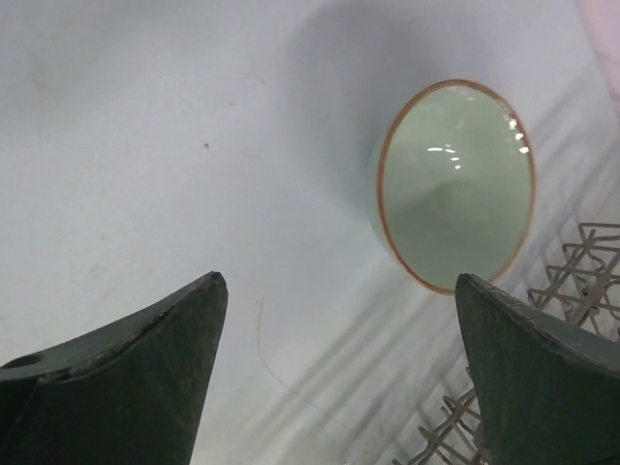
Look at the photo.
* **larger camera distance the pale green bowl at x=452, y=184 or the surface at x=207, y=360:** the pale green bowl at x=452, y=184
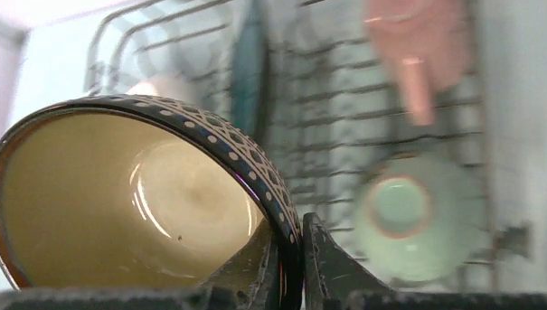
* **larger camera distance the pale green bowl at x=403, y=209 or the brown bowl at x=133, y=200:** the pale green bowl
